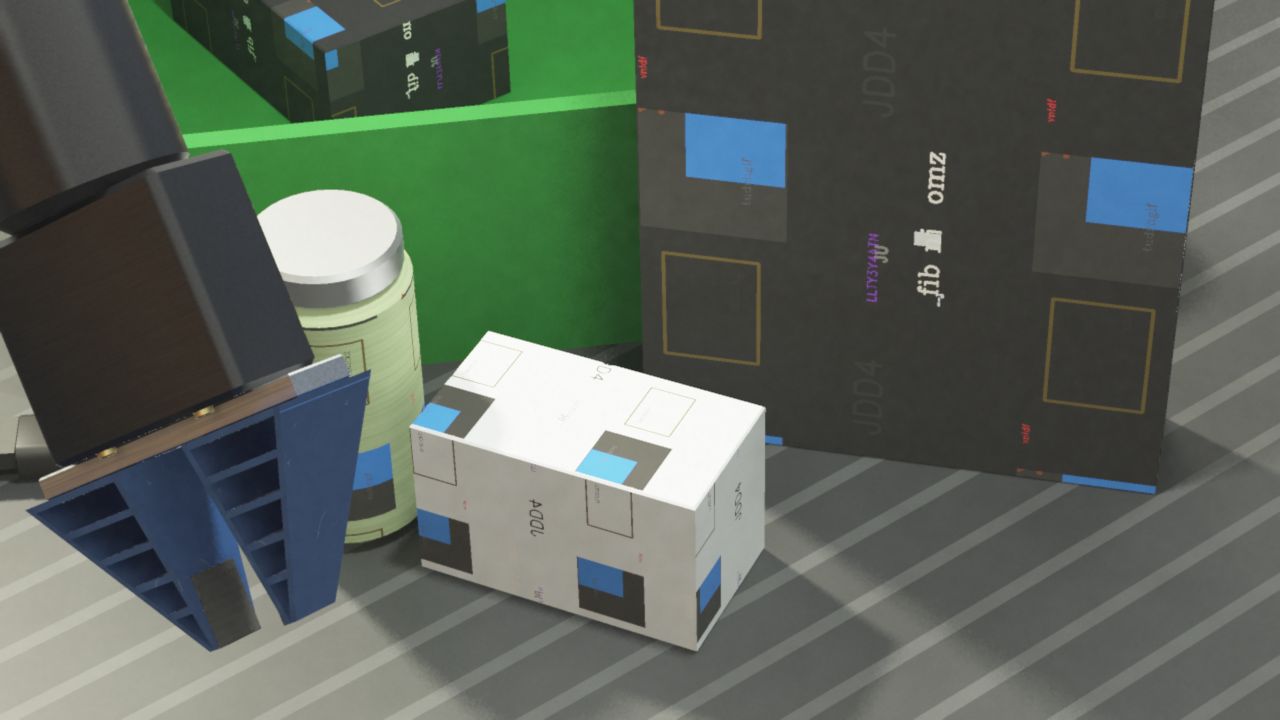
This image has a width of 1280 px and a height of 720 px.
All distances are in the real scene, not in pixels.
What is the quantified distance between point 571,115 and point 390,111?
20.6 centimetres

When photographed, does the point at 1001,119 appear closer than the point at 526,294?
Yes

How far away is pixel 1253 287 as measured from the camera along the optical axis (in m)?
1.239

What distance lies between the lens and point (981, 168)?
1.058 m

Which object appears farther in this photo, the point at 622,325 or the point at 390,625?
the point at 622,325

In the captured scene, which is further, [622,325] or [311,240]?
[622,325]

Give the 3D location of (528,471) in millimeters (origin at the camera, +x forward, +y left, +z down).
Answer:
(1051, 41, 41)

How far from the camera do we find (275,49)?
1333mm

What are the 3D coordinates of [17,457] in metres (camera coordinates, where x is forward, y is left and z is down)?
(1.145, 0.249, 0.039)

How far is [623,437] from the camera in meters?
1.057

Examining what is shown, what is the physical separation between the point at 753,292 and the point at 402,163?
152mm

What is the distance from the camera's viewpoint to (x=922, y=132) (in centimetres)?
105.4

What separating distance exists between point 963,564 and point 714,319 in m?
0.137

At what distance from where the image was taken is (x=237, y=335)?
2.214ft

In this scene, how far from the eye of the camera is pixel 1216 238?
1.268 m

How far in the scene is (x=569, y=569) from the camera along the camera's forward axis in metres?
1.072

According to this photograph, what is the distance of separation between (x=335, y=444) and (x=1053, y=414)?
19.43 inches
